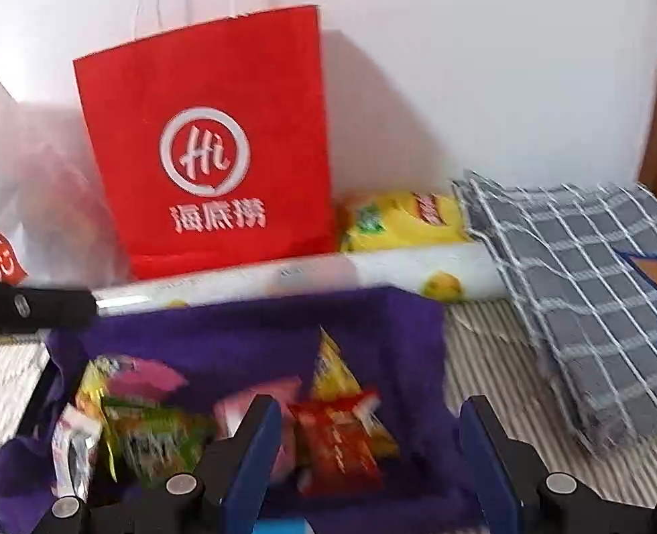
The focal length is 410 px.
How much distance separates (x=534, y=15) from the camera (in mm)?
371

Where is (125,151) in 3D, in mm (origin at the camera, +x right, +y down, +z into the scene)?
(-193, -110, 348)

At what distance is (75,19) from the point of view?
0.348 metres

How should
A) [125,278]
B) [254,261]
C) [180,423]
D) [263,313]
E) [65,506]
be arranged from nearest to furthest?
[65,506]
[180,423]
[263,313]
[254,261]
[125,278]

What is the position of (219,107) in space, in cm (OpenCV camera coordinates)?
(-9.5, -13.7, 32.8)

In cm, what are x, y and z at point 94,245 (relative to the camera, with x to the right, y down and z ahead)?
(-26.4, -2.9, 41.4)

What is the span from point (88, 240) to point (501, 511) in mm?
460

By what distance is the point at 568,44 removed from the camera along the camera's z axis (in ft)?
1.269

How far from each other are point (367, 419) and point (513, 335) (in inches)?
7.49

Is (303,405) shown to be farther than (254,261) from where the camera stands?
No

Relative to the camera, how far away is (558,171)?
1.597 feet

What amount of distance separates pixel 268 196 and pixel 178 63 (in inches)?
5.89

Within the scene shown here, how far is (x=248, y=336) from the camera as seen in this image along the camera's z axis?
0.364m

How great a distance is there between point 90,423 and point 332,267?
0.799ft

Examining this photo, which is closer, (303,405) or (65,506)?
(65,506)

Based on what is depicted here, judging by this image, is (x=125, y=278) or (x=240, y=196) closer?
(x=240, y=196)

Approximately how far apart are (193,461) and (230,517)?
0.176 metres

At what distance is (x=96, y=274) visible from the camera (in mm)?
417

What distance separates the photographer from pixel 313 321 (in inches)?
14.30

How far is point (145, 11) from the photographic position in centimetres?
35.8

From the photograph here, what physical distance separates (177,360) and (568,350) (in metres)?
0.323

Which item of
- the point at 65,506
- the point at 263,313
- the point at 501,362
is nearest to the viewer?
the point at 65,506

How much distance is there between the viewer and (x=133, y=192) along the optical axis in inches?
14.69
